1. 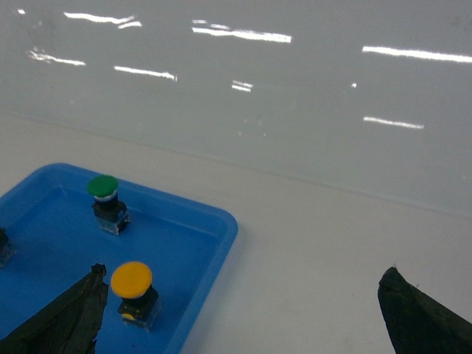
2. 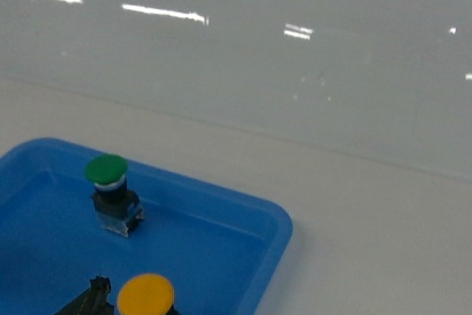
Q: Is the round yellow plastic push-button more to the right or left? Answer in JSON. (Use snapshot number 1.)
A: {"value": "left"}
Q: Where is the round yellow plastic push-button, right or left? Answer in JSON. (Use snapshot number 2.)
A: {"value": "left"}
